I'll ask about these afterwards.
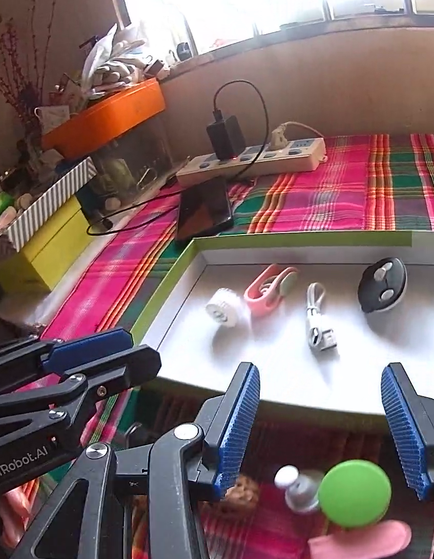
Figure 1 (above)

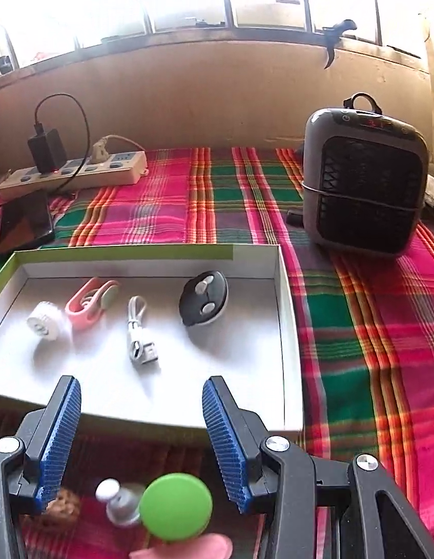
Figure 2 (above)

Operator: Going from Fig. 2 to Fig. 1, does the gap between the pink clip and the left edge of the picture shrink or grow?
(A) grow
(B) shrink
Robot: A
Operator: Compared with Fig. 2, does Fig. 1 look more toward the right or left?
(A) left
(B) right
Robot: A
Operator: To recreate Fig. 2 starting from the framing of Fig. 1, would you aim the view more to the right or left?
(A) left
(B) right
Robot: B
